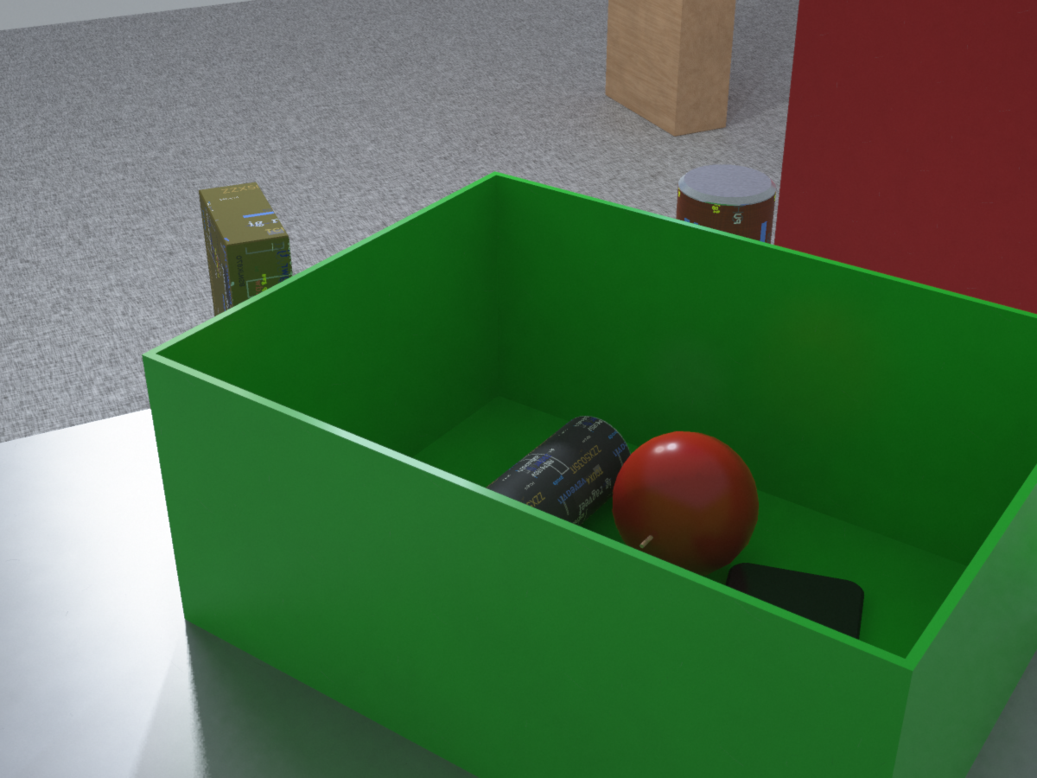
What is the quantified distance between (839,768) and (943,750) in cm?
8.9

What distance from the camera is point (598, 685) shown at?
585mm

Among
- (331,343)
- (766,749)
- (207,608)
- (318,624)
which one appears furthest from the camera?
(331,343)

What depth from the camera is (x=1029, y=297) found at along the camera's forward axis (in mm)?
2427

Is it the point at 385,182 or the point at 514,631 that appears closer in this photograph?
the point at 514,631

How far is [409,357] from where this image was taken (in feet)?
2.842

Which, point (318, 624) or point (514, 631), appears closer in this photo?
point (514, 631)

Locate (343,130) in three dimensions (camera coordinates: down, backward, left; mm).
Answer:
(-750, -3969, 509)

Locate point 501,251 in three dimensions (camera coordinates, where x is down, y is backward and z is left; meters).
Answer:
(-0.092, -0.912, 0.011)

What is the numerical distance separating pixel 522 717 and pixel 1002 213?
2.064 meters

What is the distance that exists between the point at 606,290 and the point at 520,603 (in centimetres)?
32.7

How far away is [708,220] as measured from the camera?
101.8 centimetres

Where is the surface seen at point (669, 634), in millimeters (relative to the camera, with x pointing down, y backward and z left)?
(98, -547, -60)

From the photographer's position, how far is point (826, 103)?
2826 millimetres

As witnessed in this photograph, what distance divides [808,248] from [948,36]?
63.9cm

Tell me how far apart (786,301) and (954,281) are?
1924 millimetres

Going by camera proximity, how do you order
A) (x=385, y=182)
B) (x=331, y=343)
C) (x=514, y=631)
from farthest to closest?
(x=385, y=182) > (x=331, y=343) > (x=514, y=631)

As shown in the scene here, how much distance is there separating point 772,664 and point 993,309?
0.974 feet

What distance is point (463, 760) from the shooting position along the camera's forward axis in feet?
2.189

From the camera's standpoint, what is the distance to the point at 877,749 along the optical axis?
50.8 cm

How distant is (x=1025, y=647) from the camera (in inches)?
27.76

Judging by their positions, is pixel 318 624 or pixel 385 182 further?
pixel 385 182

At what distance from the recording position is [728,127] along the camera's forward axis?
3993 millimetres
